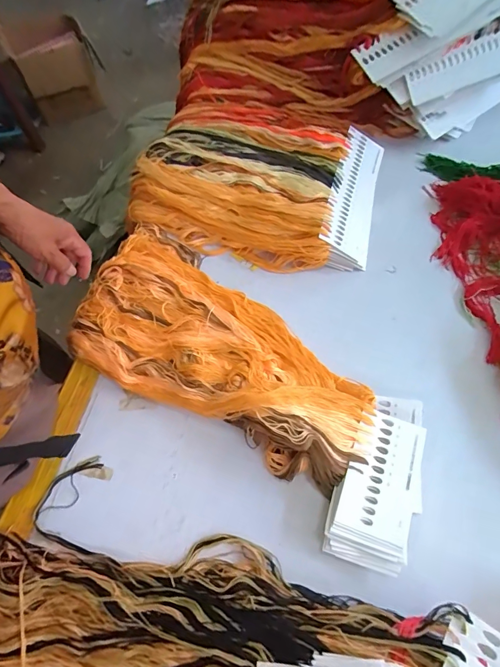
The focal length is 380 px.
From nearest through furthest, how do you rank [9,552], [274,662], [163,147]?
1. [274,662]
2. [9,552]
3. [163,147]

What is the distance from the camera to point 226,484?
17.95 inches

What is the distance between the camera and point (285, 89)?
749 mm

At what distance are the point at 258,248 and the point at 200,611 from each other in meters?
0.46

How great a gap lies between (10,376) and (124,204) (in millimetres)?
1122

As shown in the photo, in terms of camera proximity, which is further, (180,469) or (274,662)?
(180,469)

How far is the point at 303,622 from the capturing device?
361mm

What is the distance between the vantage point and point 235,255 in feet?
1.98

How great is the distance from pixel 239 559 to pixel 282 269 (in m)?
0.39

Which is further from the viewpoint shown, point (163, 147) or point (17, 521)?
point (163, 147)

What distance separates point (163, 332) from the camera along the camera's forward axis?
520 millimetres

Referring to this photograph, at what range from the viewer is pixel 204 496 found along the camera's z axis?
1.481ft

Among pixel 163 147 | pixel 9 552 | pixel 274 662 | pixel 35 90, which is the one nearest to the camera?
pixel 274 662

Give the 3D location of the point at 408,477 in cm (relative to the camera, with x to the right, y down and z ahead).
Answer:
(17.4, 15.8, 41.6)

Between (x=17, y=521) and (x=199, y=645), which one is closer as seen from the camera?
(x=199, y=645)

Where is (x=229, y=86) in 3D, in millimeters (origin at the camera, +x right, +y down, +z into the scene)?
(-41, -485, 746)

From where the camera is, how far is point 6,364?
33.1 centimetres

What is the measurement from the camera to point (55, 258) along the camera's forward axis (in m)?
0.47

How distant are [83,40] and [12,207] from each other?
1.95 metres

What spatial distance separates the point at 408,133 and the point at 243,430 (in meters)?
0.62

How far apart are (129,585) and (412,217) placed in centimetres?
65.1

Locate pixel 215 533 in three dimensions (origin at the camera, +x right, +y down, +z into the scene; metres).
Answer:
(-0.039, 0.227, 0.431)

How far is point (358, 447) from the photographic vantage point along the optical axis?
1.377 feet
